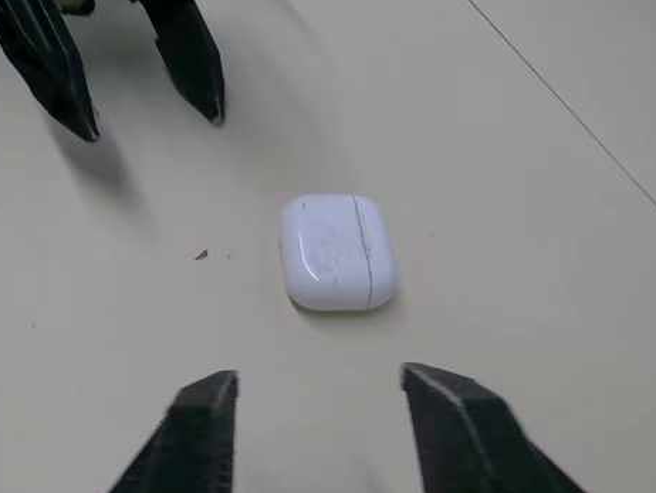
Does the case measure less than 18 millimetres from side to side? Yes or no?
No
